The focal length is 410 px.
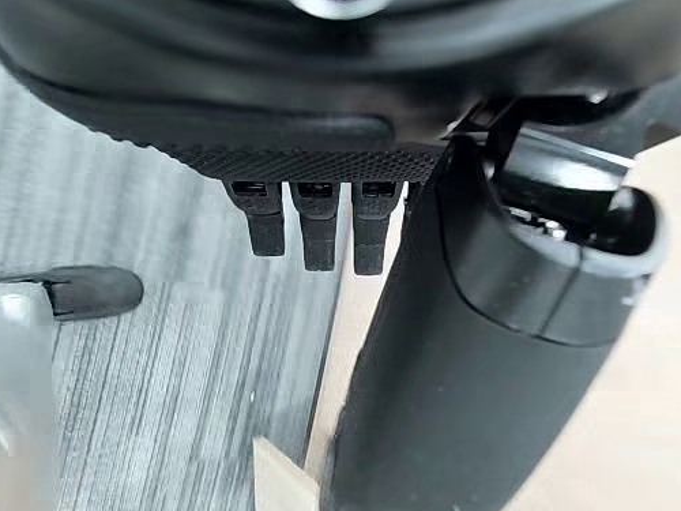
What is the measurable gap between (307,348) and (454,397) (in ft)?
2.191

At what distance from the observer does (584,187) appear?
6.0 cm

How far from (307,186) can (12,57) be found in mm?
86

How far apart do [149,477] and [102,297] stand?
275 mm

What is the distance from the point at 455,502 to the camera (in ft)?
0.229

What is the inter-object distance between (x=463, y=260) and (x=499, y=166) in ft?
0.052

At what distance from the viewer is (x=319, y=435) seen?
700 millimetres

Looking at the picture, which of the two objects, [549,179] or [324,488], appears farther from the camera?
[324,488]

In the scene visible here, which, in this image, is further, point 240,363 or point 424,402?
point 240,363

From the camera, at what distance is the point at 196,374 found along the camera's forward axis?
616mm

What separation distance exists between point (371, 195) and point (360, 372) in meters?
0.076

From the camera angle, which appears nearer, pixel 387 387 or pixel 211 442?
pixel 387 387

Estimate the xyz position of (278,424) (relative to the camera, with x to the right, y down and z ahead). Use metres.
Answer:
(-0.101, 0.281, 0.694)

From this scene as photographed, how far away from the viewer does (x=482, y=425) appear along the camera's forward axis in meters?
0.062

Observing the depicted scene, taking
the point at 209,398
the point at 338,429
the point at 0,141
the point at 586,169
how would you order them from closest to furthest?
the point at 586,169 → the point at 338,429 → the point at 0,141 → the point at 209,398

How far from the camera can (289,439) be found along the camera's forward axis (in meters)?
0.709

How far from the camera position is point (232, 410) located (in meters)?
0.650

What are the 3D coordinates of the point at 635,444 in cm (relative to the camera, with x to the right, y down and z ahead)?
(22.9, 14.7, 31.4)

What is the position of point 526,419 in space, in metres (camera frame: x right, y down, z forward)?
(0.028, 0.025, 0.061)

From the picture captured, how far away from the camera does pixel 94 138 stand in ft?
1.709

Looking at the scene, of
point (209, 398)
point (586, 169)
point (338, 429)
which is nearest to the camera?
point (586, 169)

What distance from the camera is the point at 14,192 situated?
48.7cm

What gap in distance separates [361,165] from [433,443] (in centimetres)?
5.8
